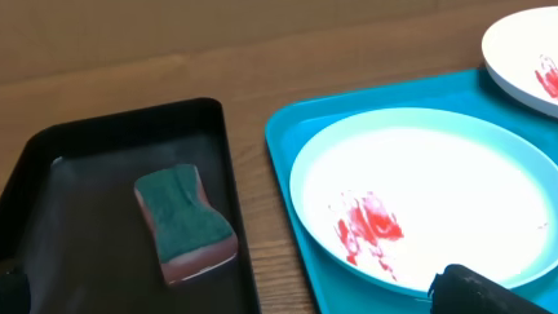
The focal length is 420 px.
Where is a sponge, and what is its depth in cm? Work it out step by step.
Location: (195, 238)
Endpoints: (151, 232), (214, 210)
Apparent size = sqrt((214 - 151)^2 + (232 - 210)^2) = 67 px
Actual size ≈ 4.7 cm
Distance from the camera = focal length * actual size / apparent size = 420 * 4.7 / 67 = 29.5 cm
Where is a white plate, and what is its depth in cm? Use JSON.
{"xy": [470, 190], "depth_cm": 31.2}
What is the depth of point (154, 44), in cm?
62.4
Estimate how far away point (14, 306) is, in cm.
8.9
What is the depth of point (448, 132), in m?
0.356
